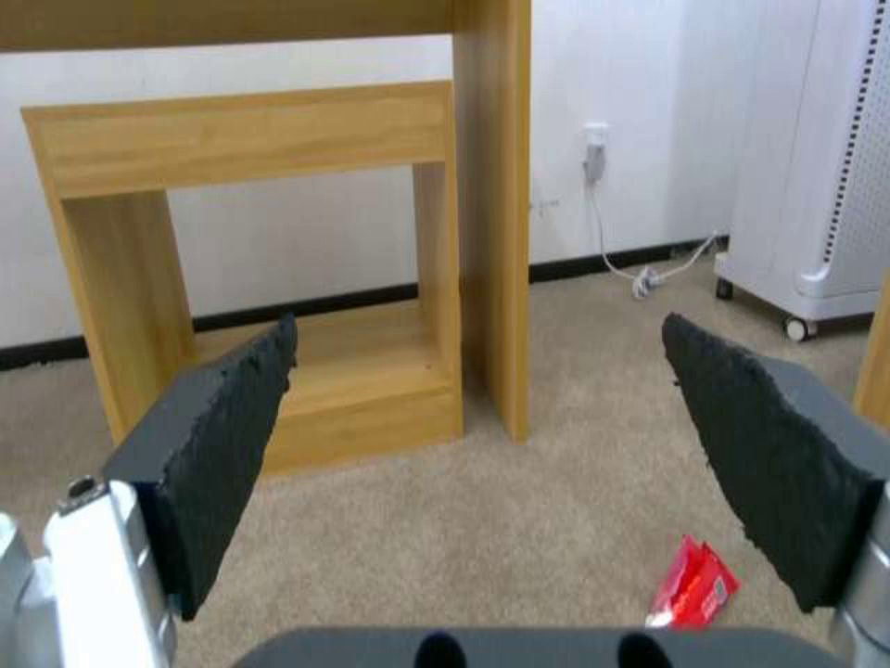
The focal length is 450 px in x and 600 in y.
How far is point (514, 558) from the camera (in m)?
0.660
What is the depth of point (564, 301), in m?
1.419
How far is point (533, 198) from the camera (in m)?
1.488
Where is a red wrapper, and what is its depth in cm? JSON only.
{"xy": [692, 583], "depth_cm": 56.2}
